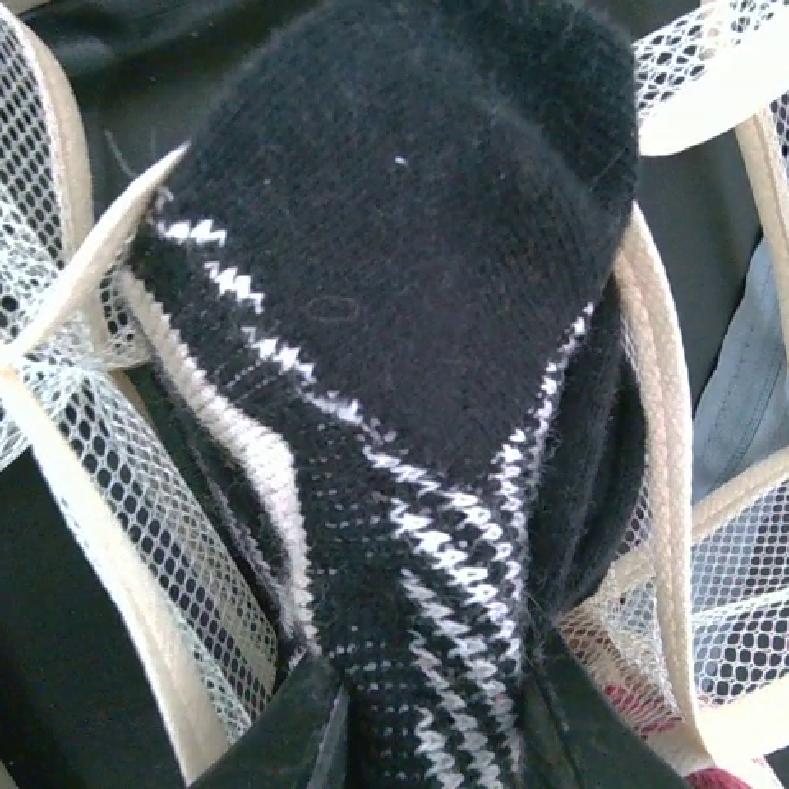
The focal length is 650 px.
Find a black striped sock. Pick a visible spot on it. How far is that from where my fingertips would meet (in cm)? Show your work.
Where the fingertips would meet: at (437, 630), depth ≈ 9.5 cm
Black striped sock: at (418, 280), depth ≈ 6.4 cm
Ahead = object depth - fingertip depth = 6.4 - 9.5 = -3.1 cm
Right of the fingertips ≈ -0.3 cm
Down from the fingertips ≈ -4.6 cm
Total distance = √(ahead² + right² + down²) = √((-3.1)² + (-0.3)² + (-4.6)²) = 5.6 cm
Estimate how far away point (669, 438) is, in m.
0.081
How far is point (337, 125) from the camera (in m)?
0.063
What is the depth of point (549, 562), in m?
0.072
